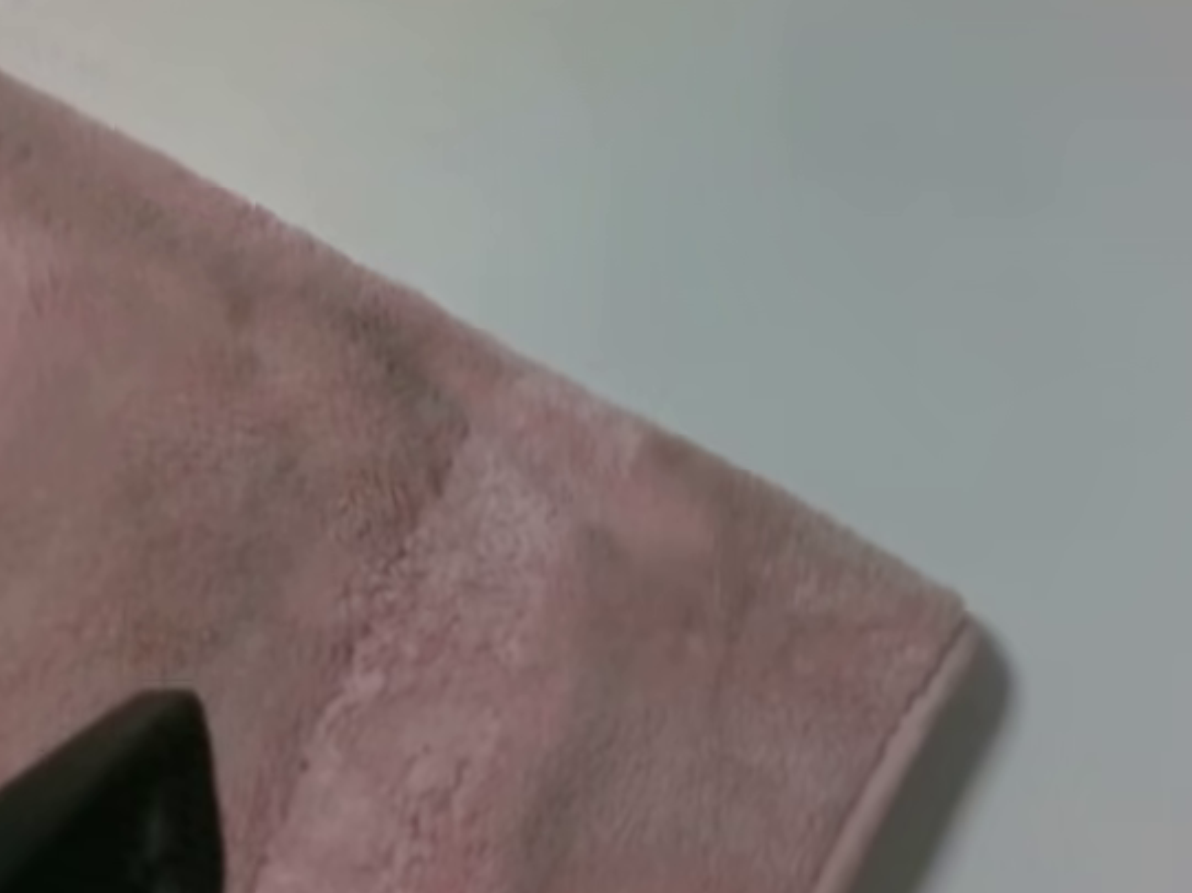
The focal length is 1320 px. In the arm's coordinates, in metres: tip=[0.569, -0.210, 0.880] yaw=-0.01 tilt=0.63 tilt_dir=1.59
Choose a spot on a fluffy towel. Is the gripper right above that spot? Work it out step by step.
Fluffy towel: at (554, 689)
Spot straight below the gripper: (710, 776)
Offset right in the picture ~ -0.029 m
Offset up in the picture ~ 0.016 m
Picture right, in the arm's axes = (cos(yaw), sin(yaw)) = (cos(-0.01), sin(-0.01)) = (1.000, -0.010)
Picture up, in the arm's axes = (-sin(yaw), cos(yaw)) = (0.010, 1.000)
Move = offset right * picture right + offset up * picture up = -0.029 * (1.000, -0.010) + 0.016 * (0.010, 1.000) = (-0.029, 0.016) m
Target = tip + move = (0.569, -0.210) + (-0.029, 0.016) = (0.540, -0.194) m
Distance to move = sqrt((-0.029)**2 + 0.016**2) = 0.033 m
Lined up (within 0.02 m)? 0.033 >= 0.02, so no
